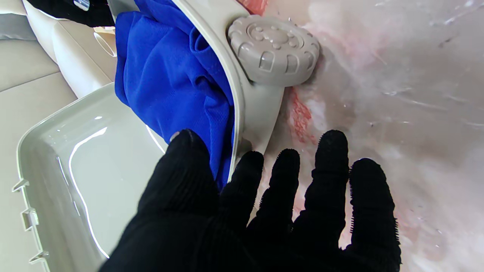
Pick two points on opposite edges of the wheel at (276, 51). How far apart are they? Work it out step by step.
Real size ≈ 5.4 cm
Edge pixels: (230, 46), (318, 57)
Size in the image = √((318 − 230)² + (57 − 46)²) = 89 px
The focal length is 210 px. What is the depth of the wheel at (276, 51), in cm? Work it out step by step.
Depth = focal length × real size / size in the image = 210 × 5.4 / 89 = 12.7 cm
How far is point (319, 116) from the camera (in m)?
0.166
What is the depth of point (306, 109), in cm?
17.3
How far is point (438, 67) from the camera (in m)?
0.097
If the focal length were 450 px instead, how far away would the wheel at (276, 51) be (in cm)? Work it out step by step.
Depth = focal length × real size / size in the image = 450 × 5.4 / 89 = 27.3 cm
